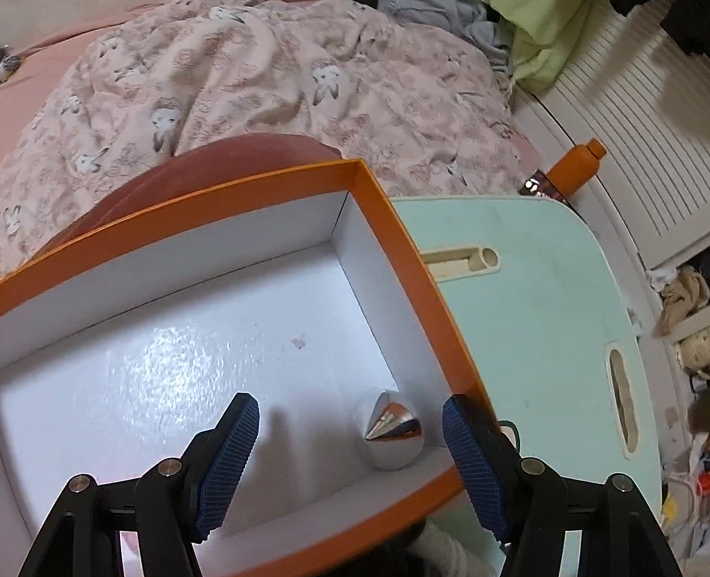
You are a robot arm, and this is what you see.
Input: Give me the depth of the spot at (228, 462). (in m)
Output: 0.077 m
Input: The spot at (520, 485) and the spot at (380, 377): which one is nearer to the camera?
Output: the spot at (520, 485)
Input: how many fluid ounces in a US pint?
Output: 16 fluid ounces
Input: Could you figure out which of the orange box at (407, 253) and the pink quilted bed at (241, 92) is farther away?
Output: the pink quilted bed
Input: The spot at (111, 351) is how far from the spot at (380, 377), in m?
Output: 0.136 m
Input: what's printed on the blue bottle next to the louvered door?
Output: The bottle by the louvered door is orange, not blue.
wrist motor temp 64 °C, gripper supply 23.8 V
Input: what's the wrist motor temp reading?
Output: 64 °C
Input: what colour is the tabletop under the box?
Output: The tabletop is a pale mint green.
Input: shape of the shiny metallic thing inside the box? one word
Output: Cone
